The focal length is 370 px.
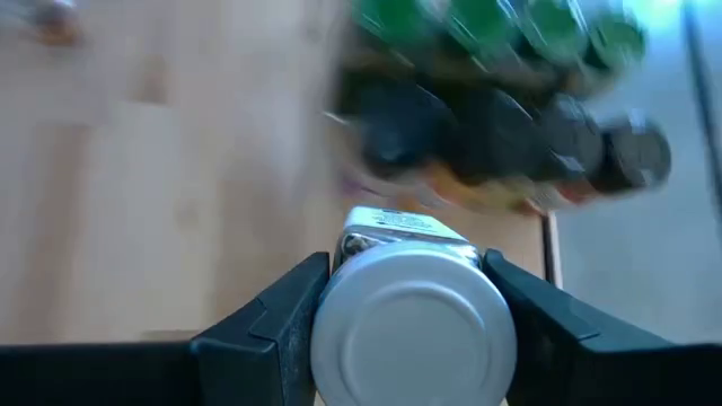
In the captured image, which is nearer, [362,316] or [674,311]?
[362,316]

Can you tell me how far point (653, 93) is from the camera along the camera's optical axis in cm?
153.0

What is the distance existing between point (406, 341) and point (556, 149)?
0.157m

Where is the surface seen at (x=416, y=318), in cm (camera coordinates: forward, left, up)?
(7.6, -1.0, -2.3)

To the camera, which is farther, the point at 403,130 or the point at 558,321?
the point at 403,130

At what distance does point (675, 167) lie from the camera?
1.476 metres

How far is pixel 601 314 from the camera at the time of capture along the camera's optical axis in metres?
0.067

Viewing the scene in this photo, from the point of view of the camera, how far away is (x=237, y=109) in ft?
1.030

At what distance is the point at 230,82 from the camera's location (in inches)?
12.49

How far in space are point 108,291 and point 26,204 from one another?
8.9cm

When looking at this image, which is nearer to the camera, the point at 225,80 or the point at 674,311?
the point at 225,80

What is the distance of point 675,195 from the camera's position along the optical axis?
144.6 cm

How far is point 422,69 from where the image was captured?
0.680 feet

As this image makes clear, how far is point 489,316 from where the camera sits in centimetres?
7.7

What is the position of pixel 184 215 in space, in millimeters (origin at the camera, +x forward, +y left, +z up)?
(289, 146, -8)

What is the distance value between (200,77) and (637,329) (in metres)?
0.342

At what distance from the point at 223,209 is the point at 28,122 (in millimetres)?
161

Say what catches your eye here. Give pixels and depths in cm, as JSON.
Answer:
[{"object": "white-lidded jar", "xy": [412, 316], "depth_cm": 7.6}]
